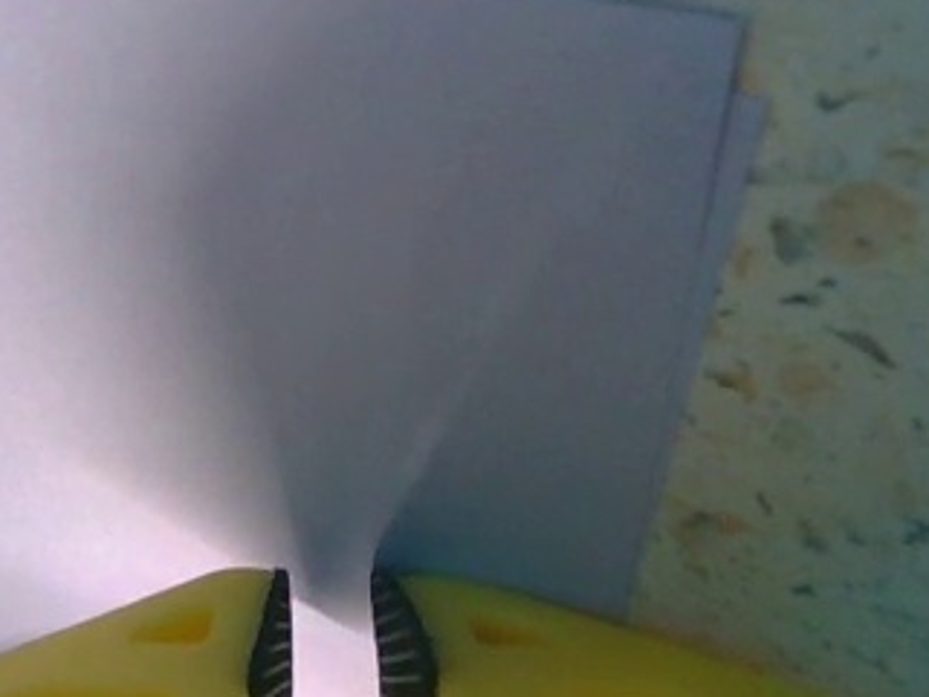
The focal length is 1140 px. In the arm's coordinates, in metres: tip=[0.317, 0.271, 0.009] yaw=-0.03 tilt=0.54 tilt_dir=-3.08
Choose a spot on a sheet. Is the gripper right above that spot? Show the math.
Sheet: at (177, 250)
Where the gripper would land: (351, 609)
Error right in the image ≈ -0.014 m
Error up in the image ≈ 0.032 m
Image right, in the arm's axes = (cos(yaw), sin(yaw)) = (cos(-0.03), sin(-0.03)) = (1.000, -0.030)
Image up, in the arm's axes = (-sin(yaw), cos(yaw)) = (0.030, 1.000)
Move = error right * image right + error up * image up = -0.014 * (1.000, -0.030) + 0.032 * (0.030, 1.000) = (-0.013, 0.032) m
Goal = tip + move = (0.317, 0.271) + (-0.013, 0.032) = (0.304, 0.303) m
Length of the move = sqrt((-0.013)^2 + 0.032^2) = 0.035 m
Lined up (within 0.02 m)? 0.035 >= 0.02, so no
